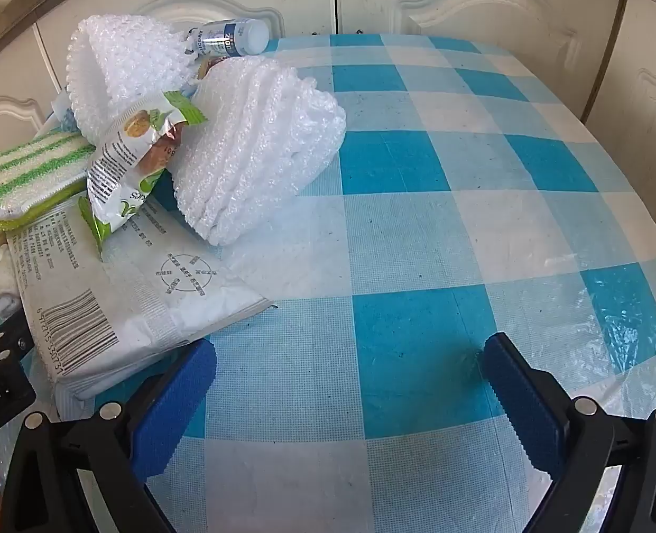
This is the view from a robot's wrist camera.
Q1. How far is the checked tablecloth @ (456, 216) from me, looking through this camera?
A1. 148 mm.

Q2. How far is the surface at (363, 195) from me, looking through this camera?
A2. 158 mm.

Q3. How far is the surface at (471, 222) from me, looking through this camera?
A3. 145 mm.

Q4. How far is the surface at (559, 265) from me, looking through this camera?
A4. 129 mm.

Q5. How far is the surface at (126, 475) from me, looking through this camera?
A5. 46 mm.

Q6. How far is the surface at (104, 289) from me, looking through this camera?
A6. 101 mm.

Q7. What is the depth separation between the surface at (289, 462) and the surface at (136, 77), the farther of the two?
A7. 33 mm.

